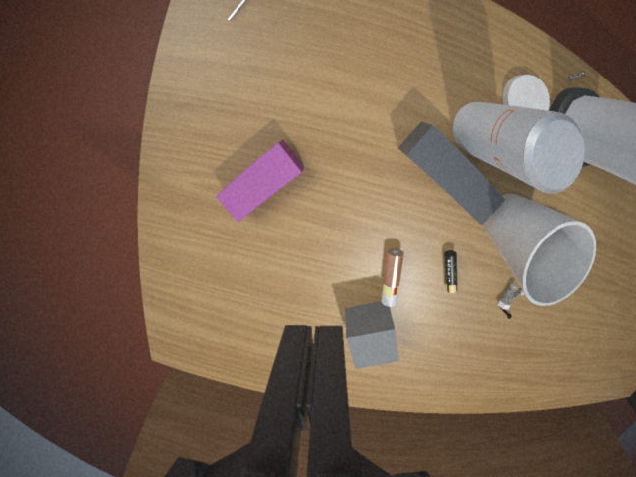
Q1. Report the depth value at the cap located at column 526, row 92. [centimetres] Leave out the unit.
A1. 23.4

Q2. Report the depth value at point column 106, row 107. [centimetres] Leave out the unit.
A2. 88.0

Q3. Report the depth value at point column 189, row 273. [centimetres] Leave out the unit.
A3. 35.5

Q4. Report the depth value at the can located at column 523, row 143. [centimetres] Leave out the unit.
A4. 15.1

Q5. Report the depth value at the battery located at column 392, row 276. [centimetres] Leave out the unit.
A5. 32.1

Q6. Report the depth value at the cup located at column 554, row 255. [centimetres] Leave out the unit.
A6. 25.2

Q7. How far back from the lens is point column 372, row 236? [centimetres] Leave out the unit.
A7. 32.2

